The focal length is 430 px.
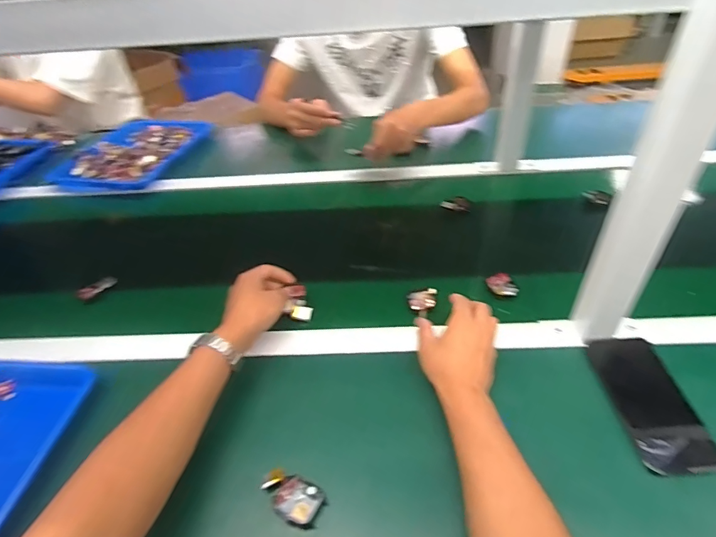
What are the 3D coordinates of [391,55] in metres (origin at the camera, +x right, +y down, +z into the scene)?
(0.083, -0.521, 1.046)

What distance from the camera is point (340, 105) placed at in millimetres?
1176

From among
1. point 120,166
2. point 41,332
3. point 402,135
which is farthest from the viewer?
point 120,166

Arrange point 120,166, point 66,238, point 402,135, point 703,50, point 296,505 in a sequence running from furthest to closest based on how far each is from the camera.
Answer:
1. point 66,238
2. point 120,166
3. point 402,135
4. point 296,505
5. point 703,50

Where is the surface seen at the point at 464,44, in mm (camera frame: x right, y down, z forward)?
(248, -519, 989)

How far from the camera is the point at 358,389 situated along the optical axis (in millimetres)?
502

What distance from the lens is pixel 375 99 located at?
1.16m

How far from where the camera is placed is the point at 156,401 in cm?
41.2

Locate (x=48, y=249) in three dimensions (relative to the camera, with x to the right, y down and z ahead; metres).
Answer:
(-0.890, -0.055, 1.244)

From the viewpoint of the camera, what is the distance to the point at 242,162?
105.8 cm

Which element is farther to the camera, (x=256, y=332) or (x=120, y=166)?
(x=120, y=166)

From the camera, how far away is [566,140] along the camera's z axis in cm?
218.6

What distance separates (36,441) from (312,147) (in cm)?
80.6

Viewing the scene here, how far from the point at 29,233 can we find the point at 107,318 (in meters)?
0.68

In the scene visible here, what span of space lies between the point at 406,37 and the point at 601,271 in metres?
0.77

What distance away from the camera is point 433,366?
0.47 meters

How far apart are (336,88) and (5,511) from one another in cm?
105.5

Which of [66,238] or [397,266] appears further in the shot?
[66,238]

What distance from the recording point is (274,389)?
0.50 meters

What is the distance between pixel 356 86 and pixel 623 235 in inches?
34.43

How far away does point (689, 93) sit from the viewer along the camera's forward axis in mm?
339

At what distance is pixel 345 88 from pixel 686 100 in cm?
92.4

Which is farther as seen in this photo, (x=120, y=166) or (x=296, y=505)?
(x=120, y=166)
